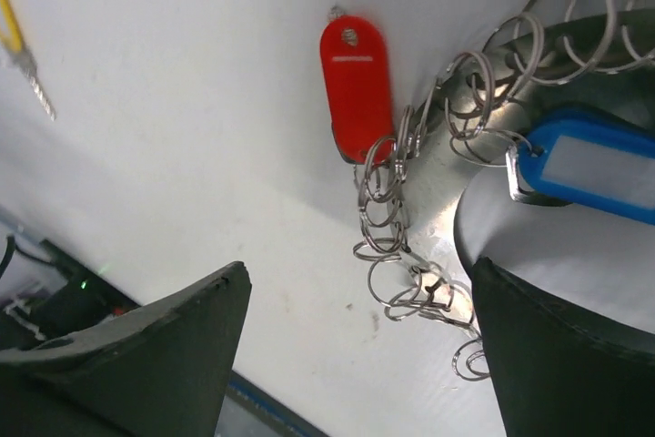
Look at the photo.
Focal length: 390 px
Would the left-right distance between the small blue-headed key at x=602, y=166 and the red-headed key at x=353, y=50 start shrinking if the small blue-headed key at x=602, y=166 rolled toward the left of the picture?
yes
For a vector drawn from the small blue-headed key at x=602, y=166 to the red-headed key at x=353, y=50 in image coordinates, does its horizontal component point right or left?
left
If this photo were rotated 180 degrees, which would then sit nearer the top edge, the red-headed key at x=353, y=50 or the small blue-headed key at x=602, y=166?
the small blue-headed key
